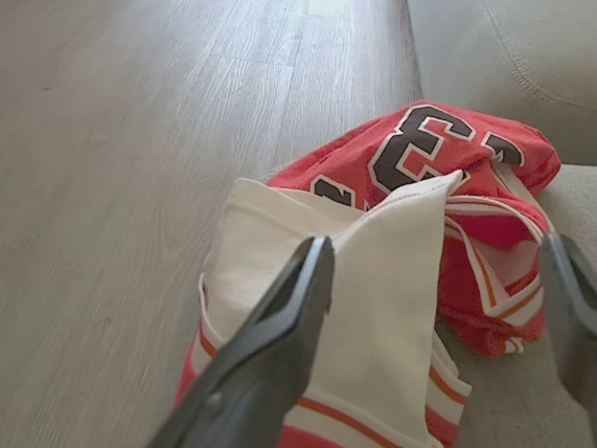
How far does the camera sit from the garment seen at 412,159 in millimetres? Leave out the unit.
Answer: 260
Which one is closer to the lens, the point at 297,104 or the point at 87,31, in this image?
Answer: point at 297,104
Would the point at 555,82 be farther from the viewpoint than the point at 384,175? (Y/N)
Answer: Y
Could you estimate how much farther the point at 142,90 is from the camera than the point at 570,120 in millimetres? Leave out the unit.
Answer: 594
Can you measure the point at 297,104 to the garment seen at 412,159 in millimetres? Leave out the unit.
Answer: 851
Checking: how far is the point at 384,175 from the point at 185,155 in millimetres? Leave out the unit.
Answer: 734
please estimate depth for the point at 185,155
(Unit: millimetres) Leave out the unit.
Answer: 951
